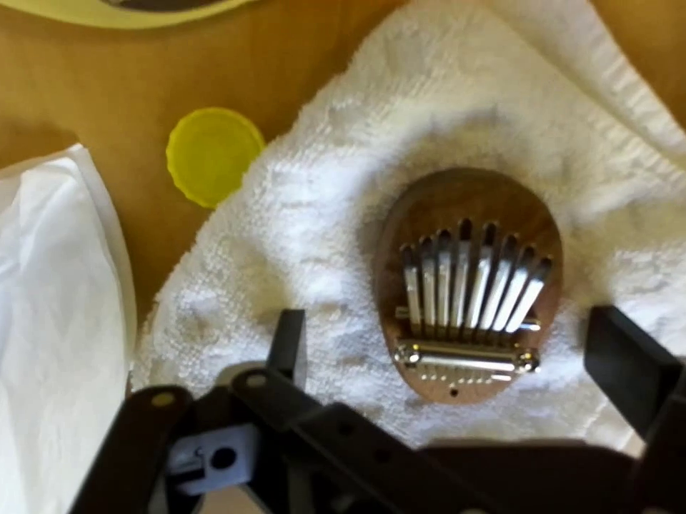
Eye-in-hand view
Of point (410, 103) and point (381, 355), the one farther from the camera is point (381, 355).
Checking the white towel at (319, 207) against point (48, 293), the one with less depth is the white towel at (319, 207).
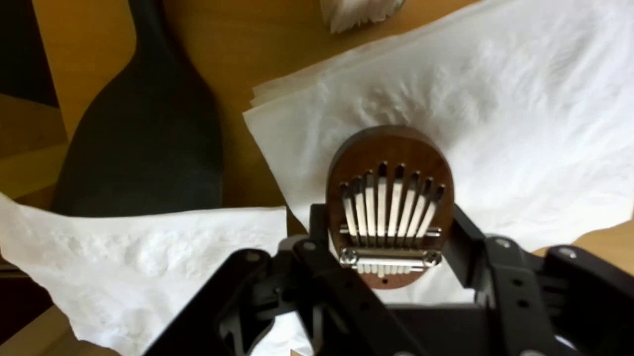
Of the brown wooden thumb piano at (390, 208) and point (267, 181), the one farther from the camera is point (267, 181).
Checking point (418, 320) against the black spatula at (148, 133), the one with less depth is point (418, 320).
